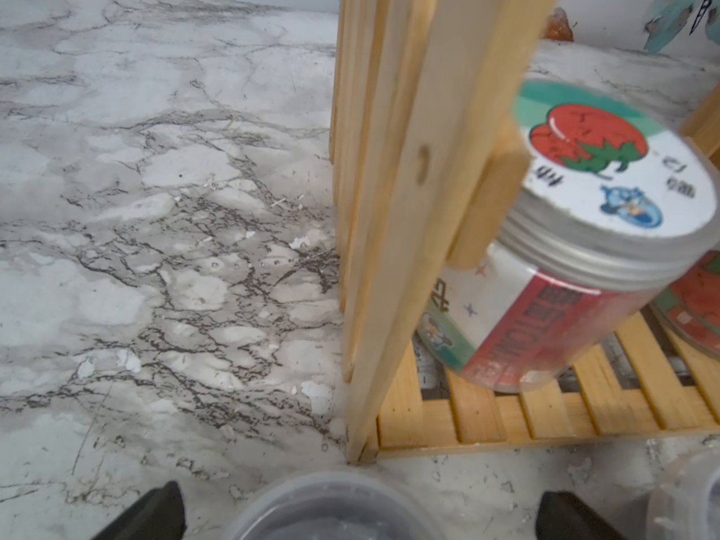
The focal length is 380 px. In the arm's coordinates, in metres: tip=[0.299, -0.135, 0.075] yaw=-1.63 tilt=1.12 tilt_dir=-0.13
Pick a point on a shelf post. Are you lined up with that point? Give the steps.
Shelf post: pixel (427, 181)
Where the gripper would land, going straight down: (354, 513)
Offset right in the picture ~ 0.000 m
Offset up in the picture ~ 0.027 m
Picture right, in the arm's axes = (cos(yaw), sin(yaw)) = (cos(-1.63), sin(-1.63)) = (-0.059, -0.998)
Picture up, in the arm's axes = (-sin(yaw), cos(yaw)) = (0.998, -0.059)
Move = offset right * picture right + offset up * picture up = 0.000 * (-0.059, -0.998) + 0.027 * (0.998, -0.059) = (0.027, -0.002) m
New position = tip + move = (0.299, -0.135) + (0.027, -0.002) = (0.326, -0.137) m
Length of the move = sqrt(0.027**2 + (-0.002)**2) = 0.027 m
Lined up (within 0.02 m)? 0.027 >= 0.02, so no
